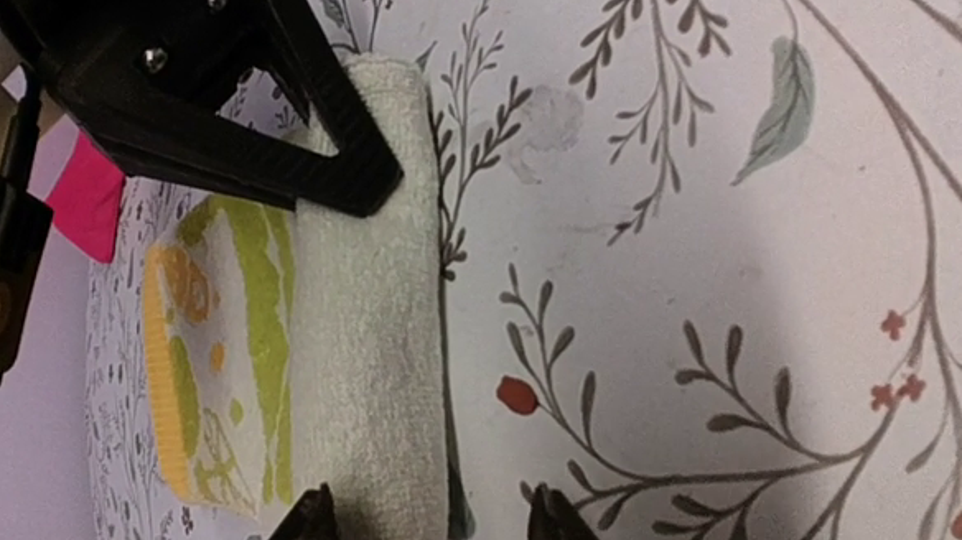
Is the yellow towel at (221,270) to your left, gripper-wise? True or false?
True.
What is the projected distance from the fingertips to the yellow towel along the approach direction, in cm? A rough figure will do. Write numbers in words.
Eleven centimetres.
